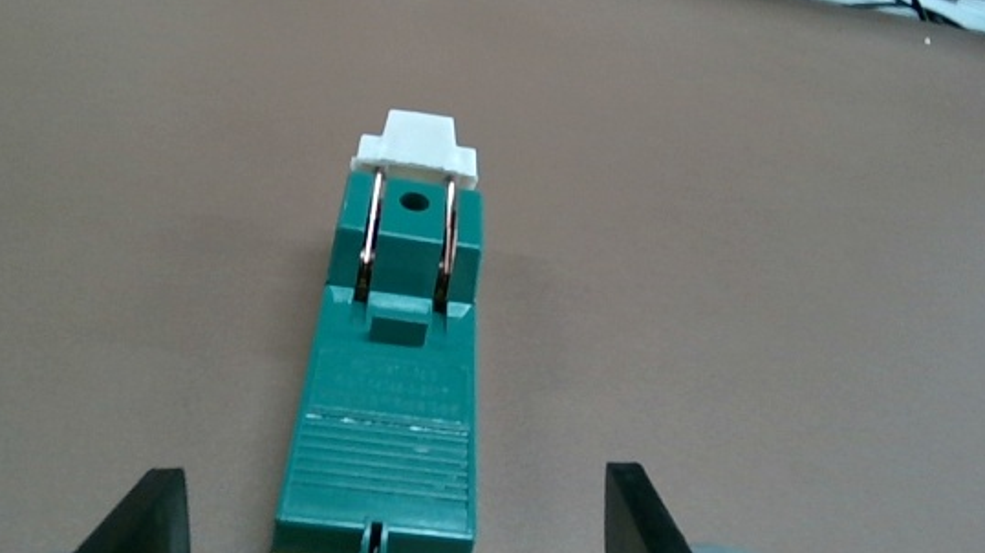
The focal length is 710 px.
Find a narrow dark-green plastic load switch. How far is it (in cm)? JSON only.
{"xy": [376, 511], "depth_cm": 14.6}
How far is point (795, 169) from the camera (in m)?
0.353
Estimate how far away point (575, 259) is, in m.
0.268
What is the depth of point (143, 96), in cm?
29.8
